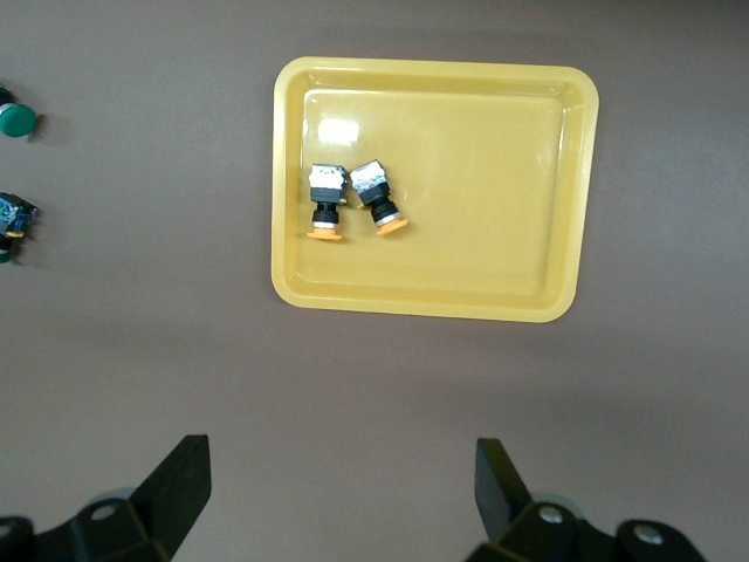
Measured across, the tray located at x=468, y=259 comes to 13 inches.
The camera is separated from the tray located at x=468, y=259 by 20 inches.
